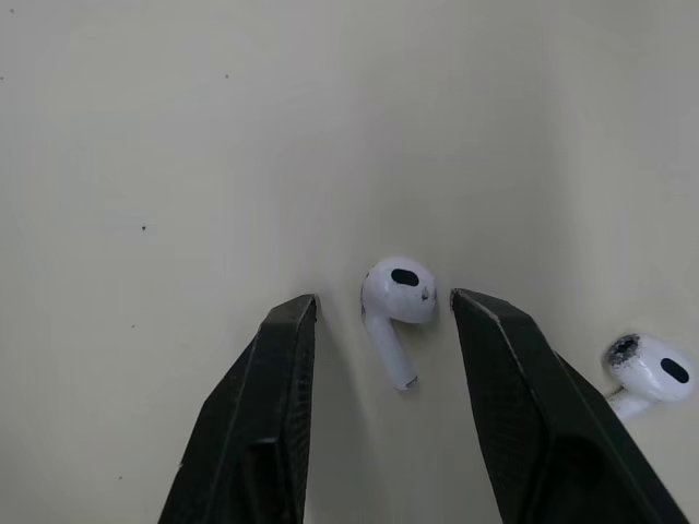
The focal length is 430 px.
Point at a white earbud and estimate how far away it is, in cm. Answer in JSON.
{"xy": [395, 309], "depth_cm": 9.6}
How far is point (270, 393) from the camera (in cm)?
6.4
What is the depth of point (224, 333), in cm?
10.1
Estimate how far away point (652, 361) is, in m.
0.095
